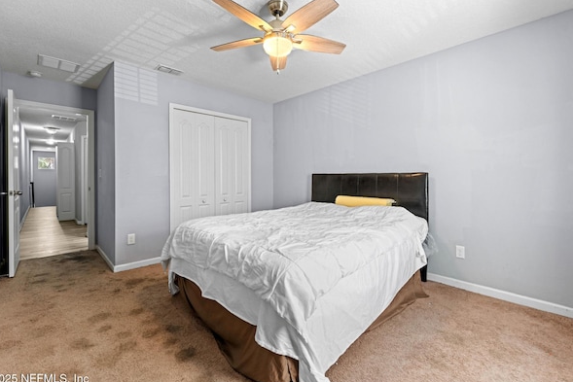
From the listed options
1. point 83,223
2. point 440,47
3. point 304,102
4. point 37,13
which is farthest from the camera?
point 83,223

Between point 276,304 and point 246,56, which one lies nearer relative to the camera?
point 276,304

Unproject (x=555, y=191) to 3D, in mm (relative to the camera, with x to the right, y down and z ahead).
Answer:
(2221, -2, 2239)

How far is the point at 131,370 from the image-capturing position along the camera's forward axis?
163 centimetres

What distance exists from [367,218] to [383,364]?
1299 mm

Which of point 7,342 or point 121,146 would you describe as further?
point 121,146

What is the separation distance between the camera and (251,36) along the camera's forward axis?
2.63 m

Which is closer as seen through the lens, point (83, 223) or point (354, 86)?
point (354, 86)

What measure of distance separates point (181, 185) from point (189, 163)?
1.06 feet

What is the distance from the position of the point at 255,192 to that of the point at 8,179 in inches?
119

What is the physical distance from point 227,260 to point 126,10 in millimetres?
2167

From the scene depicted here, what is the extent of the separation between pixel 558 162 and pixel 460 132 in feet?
2.61

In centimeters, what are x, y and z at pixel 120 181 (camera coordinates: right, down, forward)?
(-198, -12, 335)

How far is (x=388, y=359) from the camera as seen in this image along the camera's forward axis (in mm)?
1709

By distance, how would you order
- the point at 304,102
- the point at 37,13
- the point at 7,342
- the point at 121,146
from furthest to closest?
1. the point at 304,102
2. the point at 121,146
3. the point at 37,13
4. the point at 7,342

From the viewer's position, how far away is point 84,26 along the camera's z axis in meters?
2.49

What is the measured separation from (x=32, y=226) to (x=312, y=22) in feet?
24.9

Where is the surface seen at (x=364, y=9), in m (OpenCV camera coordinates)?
(0.62, -1.45, 2.19)

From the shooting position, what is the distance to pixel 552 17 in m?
2.24

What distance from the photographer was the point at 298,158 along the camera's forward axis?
451cm

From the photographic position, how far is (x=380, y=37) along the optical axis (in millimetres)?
2614

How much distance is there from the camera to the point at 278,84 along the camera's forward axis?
12.9ft

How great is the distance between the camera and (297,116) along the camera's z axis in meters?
4.51
